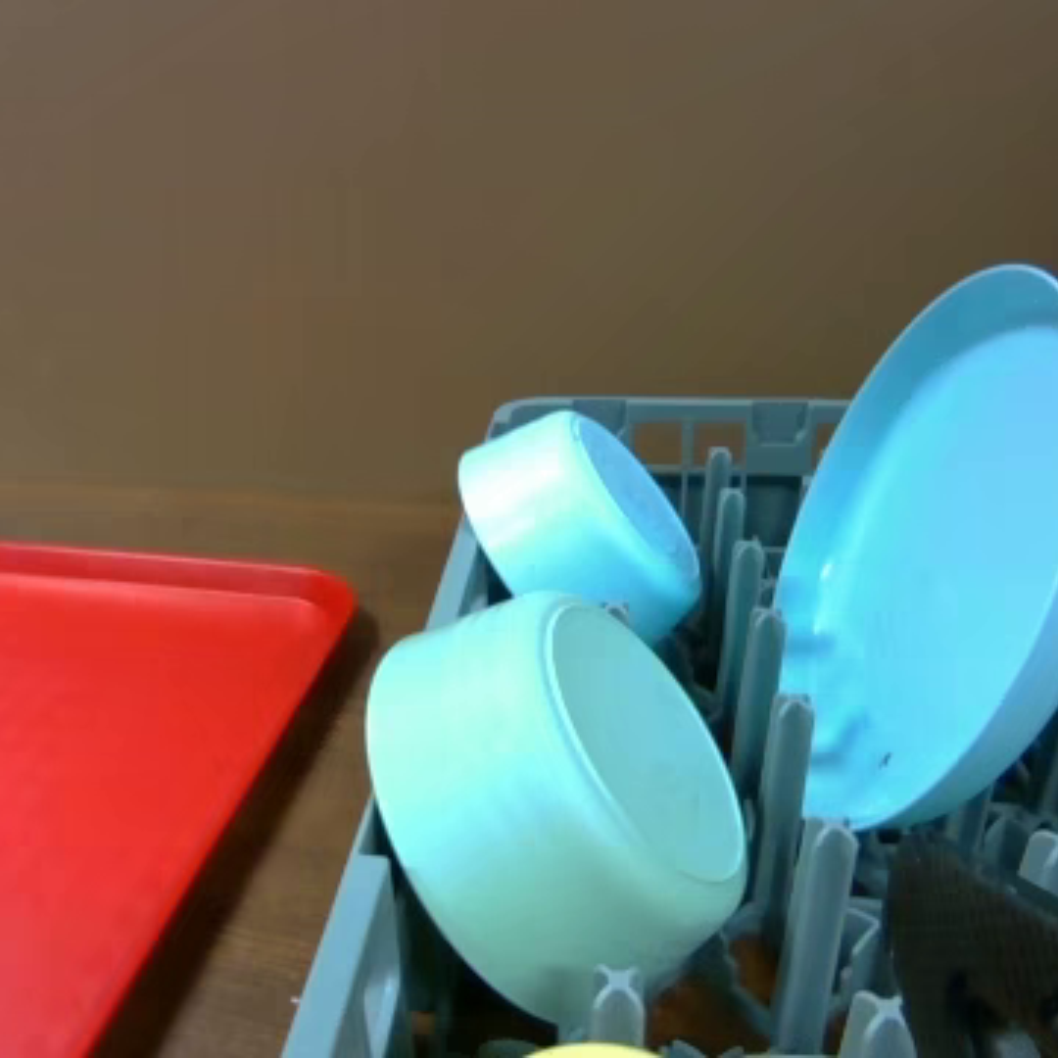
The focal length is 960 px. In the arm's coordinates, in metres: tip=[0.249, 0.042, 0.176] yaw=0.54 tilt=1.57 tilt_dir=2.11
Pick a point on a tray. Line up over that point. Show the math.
Tray: at (39, 695)
Where the gripper would land: below the image
Error right in the image ~ -0.197 m
Error up in the image ~ 0.311 m
Image right, in the arm's axes = (cos(yaw), sin(yaw)) = (cos(0.54), sin(0.54)) = (0.858, 0.514)
Image up, in the arm's axes = (-sin(yaw), cos(yaw)) = (-0.514, 0.858)
Move = error right * image right + error up * image up = -0.197 * (0.858, 0.514) + 0.311 * (-0.514, 0.858) = (-0.329, 0.166) m
Goal = tip + move = (0.249, 0.042) + (-0.329, 0.166) = (-0.080, 0.208) m
Length of the move = sqrt((-0.329)**2 + 0.166**2) = 0.369 m
Already lined up (within 0.02 m)? 0.369 >= 0.02, so no
